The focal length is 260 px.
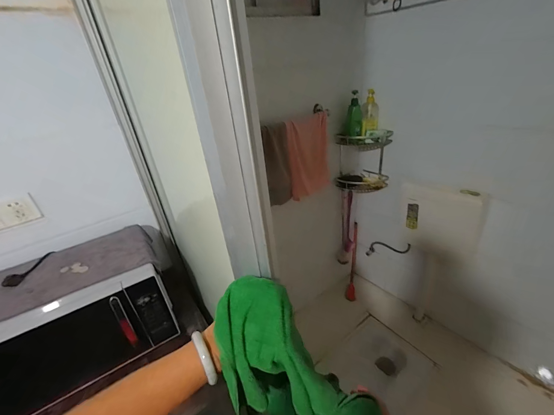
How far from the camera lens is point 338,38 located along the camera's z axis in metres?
1.259

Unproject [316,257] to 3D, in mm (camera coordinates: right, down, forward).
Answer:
(267, 338, 1781)

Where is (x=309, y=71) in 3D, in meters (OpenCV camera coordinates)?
(0.162, -0.686, 1.321)

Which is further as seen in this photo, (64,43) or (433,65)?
(433,65)

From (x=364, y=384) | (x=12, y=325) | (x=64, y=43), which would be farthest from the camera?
(x=364, y=384)

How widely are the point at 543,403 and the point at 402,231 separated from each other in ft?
2.975

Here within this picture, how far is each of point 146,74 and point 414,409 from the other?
196.4cm

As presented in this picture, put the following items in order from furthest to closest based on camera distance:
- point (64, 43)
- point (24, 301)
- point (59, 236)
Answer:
point (59, 236) > point (64, 43) > point (24, 301)

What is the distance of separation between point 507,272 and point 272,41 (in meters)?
1.717

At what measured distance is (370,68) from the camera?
1339 millimetres

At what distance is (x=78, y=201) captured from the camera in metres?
0.907

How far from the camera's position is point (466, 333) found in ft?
4.588

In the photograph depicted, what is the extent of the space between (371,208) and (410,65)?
0.801 meters

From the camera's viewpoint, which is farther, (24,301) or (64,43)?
(64,43)

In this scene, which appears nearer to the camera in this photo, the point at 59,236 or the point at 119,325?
the point at 119,325

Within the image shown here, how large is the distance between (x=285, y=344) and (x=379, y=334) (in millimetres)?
1550

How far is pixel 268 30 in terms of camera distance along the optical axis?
115.9cm

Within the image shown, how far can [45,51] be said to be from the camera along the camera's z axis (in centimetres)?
74.0

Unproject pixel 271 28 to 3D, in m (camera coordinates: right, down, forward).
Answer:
(-0.026, -0.790, 1.156)

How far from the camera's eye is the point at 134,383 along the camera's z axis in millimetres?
332

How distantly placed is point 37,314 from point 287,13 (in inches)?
53.05

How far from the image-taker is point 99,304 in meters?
0.631

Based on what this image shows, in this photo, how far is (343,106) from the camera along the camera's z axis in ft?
4.715
